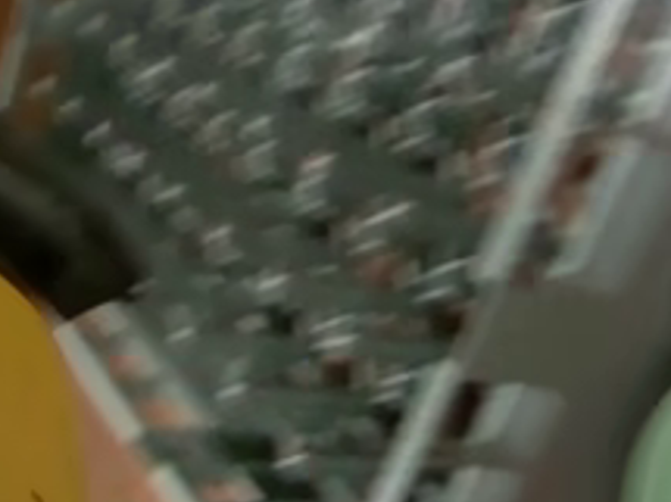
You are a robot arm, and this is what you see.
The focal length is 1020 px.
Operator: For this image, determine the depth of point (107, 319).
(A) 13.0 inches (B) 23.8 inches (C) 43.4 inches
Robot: (B) 23.8 inches
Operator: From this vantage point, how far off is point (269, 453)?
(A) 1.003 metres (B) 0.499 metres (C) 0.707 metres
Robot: (B) 0.499 metres
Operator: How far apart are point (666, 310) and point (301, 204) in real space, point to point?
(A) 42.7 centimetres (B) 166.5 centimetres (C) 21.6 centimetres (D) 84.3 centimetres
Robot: (C) 21.6 centimetres
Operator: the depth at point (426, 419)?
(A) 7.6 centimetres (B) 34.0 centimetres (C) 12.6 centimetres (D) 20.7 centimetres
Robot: (B) 34.0 centimetres
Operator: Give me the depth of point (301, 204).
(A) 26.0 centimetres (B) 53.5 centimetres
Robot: (B) 53.5 centimetres
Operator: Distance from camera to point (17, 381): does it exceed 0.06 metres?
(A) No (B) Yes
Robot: (B) Yes
